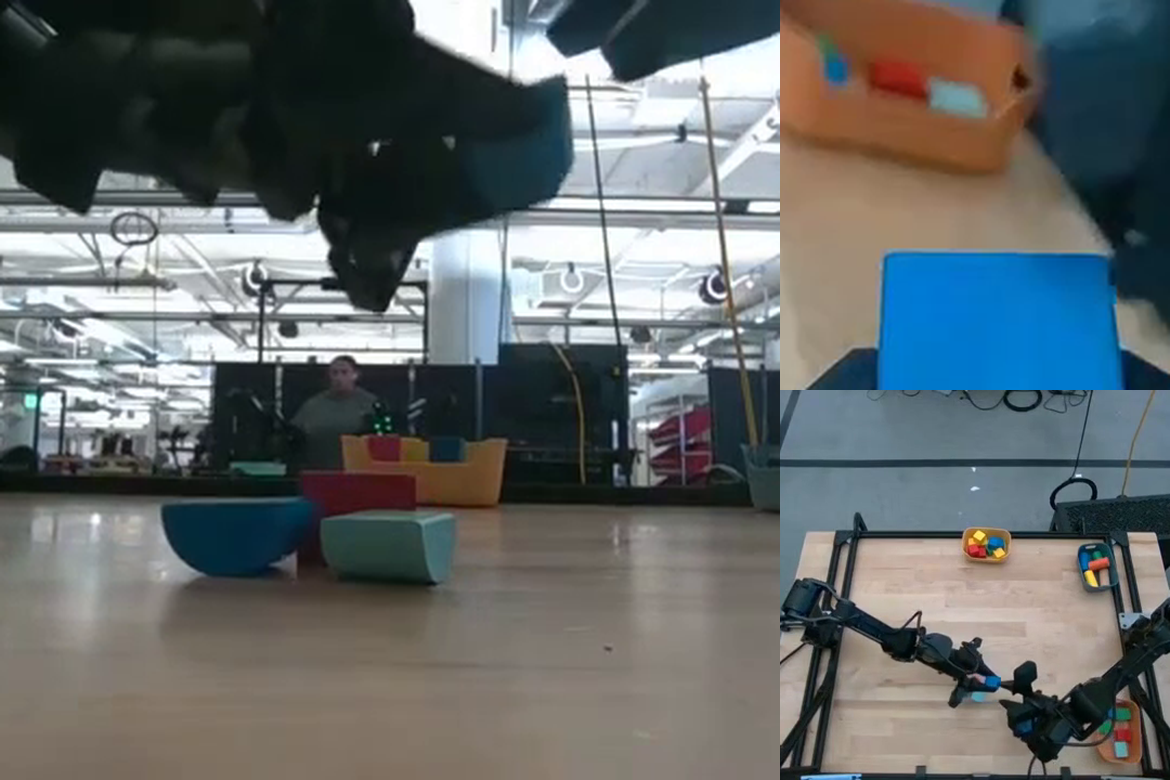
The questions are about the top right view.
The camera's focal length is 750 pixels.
For the point at (832, 340) and the point at (924, 22), whose distance to the camera is larger?
The point at (924, 22).

Of the point at (1106, 184) and the orange bin near (894, 72), which is a longer way from the camera?
The orange bin near (894, 72).

Between the point at (1136, 154) and the orange bin near (894, 72), what's the distance (inches)?
15.1 in.

How far off is the point at (832, 340) from the point at (962, 305) (inches)?
8.1 in.

Compute the depth of the point at (1061, 335) in camera coordinates. (Unit: inches)
3.7 in.

Can you tell how far the point at (1097, 177) is from the camera (inches)?
3.8 in.

At what distance from the camera does the point at (1136, 154) appear (inches)?
3.7 in.

